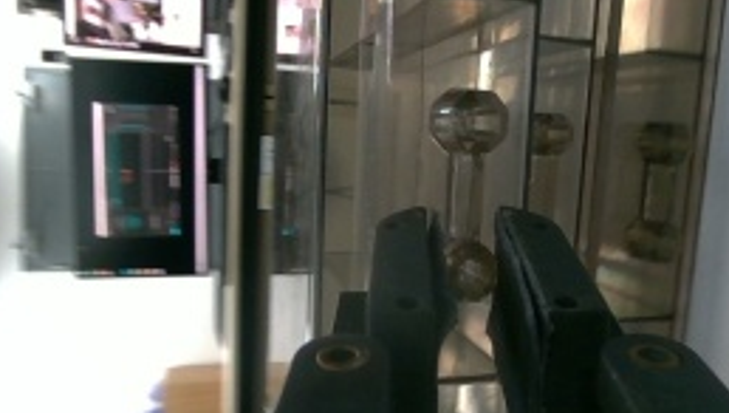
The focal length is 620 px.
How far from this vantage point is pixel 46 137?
3.47 metres

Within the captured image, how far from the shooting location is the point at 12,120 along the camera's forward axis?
137.83 inches

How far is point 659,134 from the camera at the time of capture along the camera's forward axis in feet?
0.51

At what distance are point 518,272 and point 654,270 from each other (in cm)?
9.5

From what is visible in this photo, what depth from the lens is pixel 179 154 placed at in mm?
1772

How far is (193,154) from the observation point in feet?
5.83

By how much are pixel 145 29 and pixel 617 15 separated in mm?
1599

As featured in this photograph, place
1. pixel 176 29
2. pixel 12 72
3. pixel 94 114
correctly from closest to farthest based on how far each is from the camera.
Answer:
pixel 176 29
pixel 94 114
pixel 12 72

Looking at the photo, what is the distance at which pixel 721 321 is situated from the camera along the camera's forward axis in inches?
6.07

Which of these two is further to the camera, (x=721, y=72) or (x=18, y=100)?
(x=18, y=100)

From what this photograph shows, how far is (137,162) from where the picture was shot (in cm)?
177.1

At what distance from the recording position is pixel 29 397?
3722mm

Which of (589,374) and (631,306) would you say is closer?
(589,374)

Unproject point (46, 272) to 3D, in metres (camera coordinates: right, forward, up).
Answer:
(-1.809, 3.609, -0.383)

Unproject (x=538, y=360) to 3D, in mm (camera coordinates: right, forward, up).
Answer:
(22, 75, -19)

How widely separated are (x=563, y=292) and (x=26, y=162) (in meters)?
3.91

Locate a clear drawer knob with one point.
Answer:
(470, 267)

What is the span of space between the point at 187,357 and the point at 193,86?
7.856 ft
